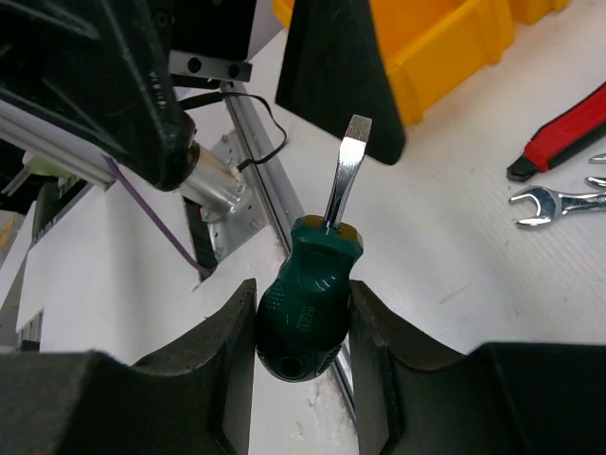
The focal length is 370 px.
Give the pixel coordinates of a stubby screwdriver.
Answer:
(312, 284)

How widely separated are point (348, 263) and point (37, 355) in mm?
99

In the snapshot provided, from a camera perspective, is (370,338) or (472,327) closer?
(370,338)

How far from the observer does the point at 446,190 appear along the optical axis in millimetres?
340

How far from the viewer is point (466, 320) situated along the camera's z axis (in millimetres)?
288

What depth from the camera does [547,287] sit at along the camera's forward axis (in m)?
0.27

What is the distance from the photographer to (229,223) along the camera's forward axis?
1.581 ft

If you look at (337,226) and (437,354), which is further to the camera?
(337,226)

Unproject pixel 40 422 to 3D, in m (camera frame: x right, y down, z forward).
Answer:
(-0.022, 0.016, 0.031)

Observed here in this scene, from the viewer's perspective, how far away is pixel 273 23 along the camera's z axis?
629 mm

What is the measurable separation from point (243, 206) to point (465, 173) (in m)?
0.27

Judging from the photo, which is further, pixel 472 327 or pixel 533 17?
pixel 533 17

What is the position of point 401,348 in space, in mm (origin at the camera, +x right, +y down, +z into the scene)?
(20, 25, 78)

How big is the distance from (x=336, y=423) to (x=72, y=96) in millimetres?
297

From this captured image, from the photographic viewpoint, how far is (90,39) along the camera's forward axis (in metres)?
0.10

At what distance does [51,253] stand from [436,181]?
2.651ft

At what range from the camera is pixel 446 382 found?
46 millimetres

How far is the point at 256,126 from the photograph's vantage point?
1.795ft
